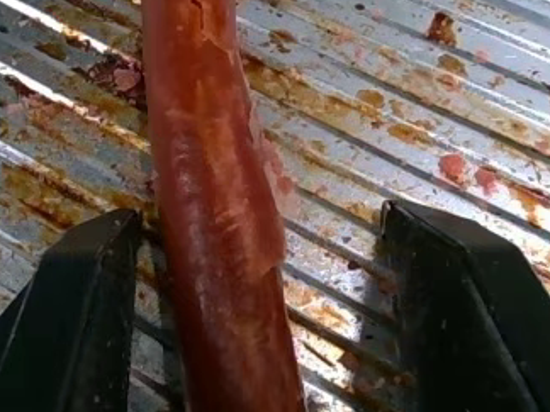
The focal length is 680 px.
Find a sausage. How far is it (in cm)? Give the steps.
Position in the image: (214, 167)
Endpoints: (166, 244), (282, 228)
Size in the image = √((282 - 166)² + (244 - 228)²) = 117 px
True size ≈ 1.6 cm
Depth = focal length · true size / size in the image = 680 · 1.6 / 117 = 9.3 cm
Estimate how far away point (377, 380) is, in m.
0.10
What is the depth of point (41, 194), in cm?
10.9
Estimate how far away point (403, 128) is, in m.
0.12
